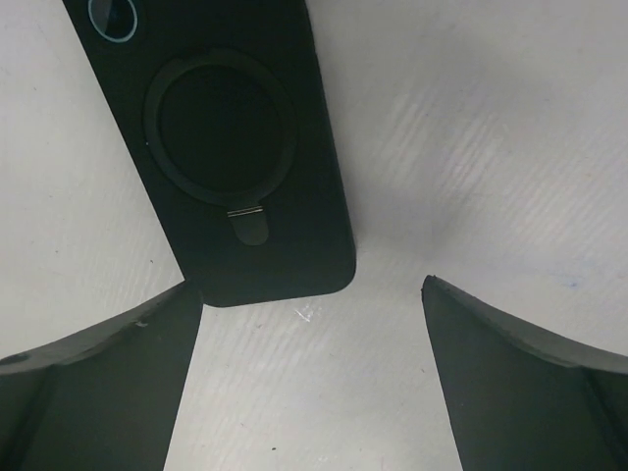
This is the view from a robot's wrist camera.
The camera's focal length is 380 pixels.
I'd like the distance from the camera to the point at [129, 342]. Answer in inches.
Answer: 3.6 inches
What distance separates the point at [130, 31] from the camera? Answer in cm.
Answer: 12.3 centimeters
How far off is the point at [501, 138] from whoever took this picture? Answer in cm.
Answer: 13.8 centimeters
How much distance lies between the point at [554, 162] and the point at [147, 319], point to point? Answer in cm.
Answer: 14.7 centimeters
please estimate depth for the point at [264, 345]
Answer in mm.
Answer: 193 millimeters
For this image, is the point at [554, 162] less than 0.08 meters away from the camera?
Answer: No
